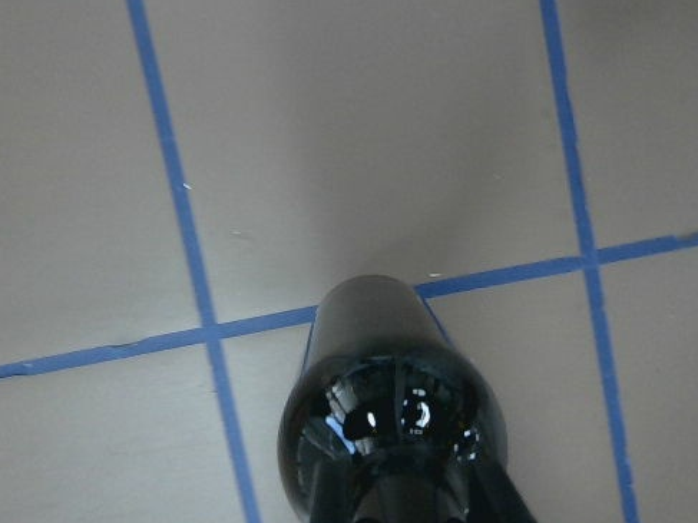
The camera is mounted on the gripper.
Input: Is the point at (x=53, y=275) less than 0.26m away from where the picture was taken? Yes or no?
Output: no
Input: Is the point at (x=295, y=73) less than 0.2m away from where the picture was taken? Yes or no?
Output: no
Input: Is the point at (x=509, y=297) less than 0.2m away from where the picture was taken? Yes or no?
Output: no
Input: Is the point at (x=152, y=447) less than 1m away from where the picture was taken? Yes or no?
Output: yes
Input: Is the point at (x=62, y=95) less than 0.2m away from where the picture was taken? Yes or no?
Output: no
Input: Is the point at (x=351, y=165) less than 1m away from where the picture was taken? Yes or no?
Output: yes
